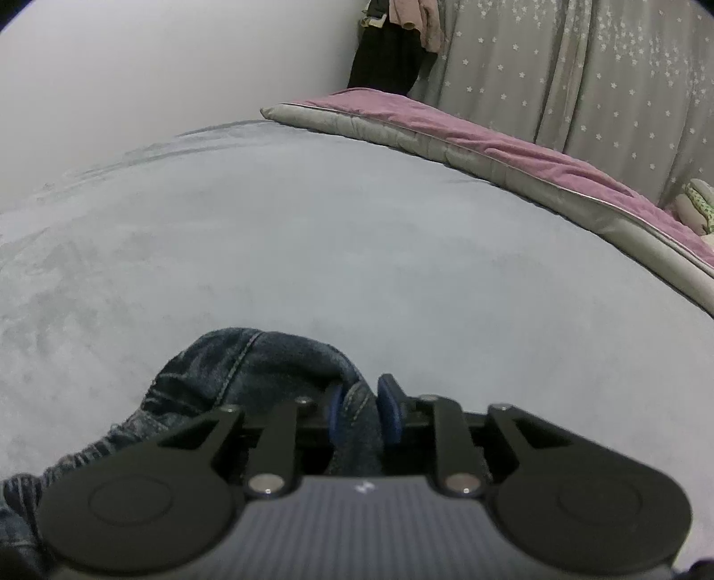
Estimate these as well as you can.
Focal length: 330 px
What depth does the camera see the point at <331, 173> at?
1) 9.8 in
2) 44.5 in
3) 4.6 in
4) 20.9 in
4
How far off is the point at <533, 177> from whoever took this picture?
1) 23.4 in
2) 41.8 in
1
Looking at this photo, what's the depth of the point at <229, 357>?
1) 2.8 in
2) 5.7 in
2
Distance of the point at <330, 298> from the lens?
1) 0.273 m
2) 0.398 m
1
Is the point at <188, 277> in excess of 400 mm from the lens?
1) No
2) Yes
1
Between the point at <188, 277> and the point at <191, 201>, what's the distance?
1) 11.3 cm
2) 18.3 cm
2
